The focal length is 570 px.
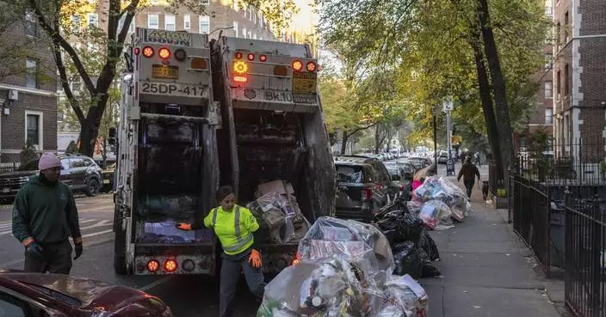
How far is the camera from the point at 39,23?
20750 millimetres

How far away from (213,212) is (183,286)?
2293mm

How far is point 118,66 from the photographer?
2600cm

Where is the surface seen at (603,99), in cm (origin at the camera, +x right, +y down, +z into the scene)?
(1437, -284, 2741)

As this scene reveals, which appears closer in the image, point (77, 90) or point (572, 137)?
point (572, 137)

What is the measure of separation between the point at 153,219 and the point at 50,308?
11.5 ft

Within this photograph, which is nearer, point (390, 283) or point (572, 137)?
point (390, 283)

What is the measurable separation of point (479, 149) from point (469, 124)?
1598 cm

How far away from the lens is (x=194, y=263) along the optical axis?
5852 mm

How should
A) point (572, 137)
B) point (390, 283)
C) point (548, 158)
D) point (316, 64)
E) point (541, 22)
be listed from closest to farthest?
point (390, 283) < point (316, 64) < point (548, 158) < point (541, 22) < point (572, 137)

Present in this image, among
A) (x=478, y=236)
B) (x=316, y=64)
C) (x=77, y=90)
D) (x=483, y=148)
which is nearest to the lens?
(x=316, y=64)

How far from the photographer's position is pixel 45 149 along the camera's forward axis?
3072cm

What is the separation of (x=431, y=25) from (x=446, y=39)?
44.7 inches

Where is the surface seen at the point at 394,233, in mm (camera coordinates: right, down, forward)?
(1229, 1004, 7691)

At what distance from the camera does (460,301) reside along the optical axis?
6.66 meters

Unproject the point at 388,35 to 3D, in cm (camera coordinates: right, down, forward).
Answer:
(251, -361, 1681)

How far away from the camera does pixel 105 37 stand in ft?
70.1

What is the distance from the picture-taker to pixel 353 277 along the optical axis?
4.64m

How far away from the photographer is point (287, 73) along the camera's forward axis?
684 centimetres

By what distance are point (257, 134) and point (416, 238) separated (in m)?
2.60

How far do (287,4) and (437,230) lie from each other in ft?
46.1

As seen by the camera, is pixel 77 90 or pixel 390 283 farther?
pixel 77 90

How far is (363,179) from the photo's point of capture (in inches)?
485
